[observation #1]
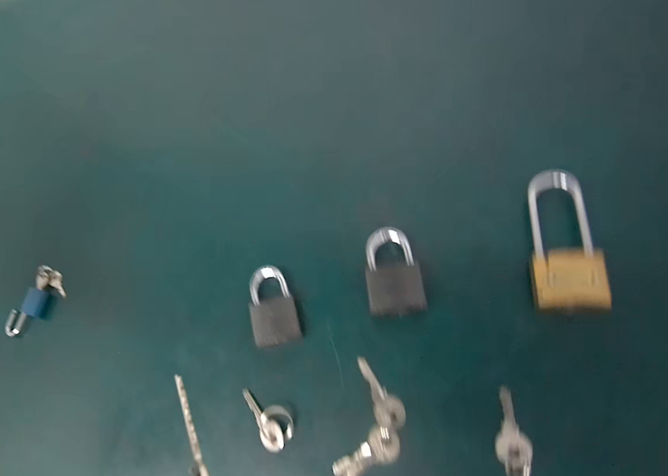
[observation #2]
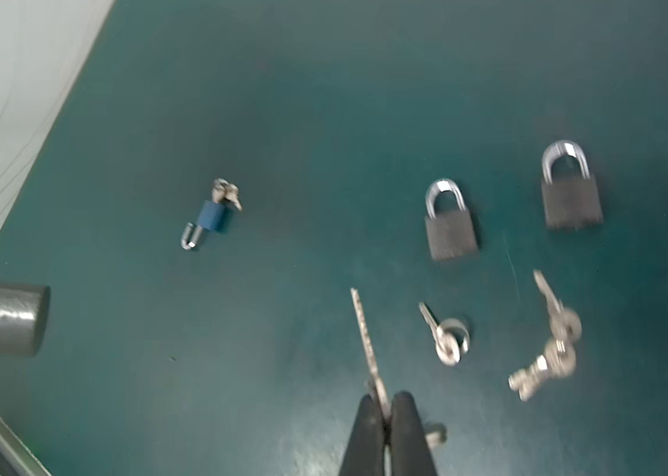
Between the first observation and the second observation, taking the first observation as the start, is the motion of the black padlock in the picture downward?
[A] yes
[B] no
B
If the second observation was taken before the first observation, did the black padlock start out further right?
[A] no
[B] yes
B
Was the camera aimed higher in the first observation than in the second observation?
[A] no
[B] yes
B
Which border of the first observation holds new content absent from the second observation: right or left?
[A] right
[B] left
A
